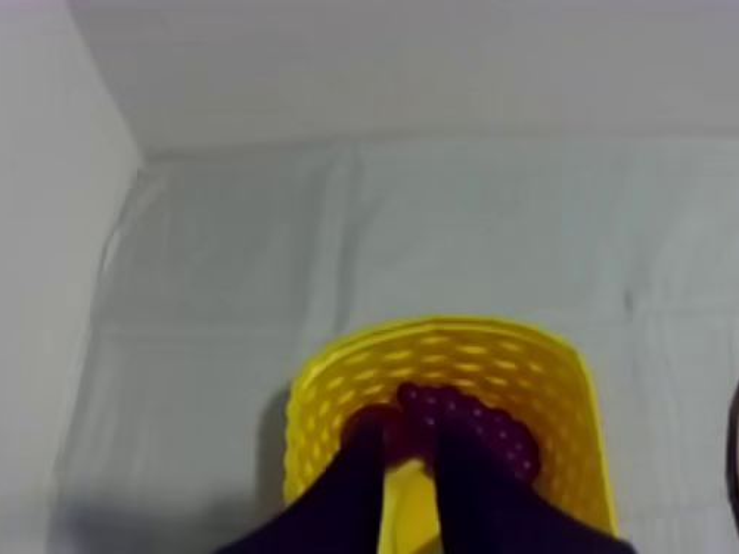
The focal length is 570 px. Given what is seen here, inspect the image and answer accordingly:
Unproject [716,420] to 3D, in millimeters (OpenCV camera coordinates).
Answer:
(284, 119, 396)

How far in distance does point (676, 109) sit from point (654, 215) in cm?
13.6

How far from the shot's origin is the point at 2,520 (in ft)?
1.20

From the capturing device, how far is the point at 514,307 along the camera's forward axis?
47.5 centimetres

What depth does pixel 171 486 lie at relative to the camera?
1.425 feet

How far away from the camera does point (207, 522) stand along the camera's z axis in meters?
0.42

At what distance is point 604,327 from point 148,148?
0.52 metres

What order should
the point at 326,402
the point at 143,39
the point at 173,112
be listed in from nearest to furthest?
the point at 326,402 < the point at 143,39 < the point at 173,112

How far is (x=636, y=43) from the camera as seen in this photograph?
0.48 metres

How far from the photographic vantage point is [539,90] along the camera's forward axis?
533mm

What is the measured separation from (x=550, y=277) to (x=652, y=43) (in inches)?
10.13

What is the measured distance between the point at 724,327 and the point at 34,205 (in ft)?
2.05

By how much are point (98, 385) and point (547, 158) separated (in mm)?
496

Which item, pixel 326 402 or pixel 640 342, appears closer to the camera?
pixel 326 402

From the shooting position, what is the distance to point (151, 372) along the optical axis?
49.2cm

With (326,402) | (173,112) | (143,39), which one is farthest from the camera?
(173,112)

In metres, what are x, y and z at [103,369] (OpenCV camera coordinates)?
(-0.255, 0.087, 0.500)

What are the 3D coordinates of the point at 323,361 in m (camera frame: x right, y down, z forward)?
(-0.029, 0.054, 0.364)

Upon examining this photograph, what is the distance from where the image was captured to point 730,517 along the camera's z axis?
353 millimetres

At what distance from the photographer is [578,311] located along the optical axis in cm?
46.4

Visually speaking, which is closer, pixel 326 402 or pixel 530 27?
pixel 326 402

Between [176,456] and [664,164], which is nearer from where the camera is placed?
[176,456]

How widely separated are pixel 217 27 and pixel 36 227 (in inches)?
9.88
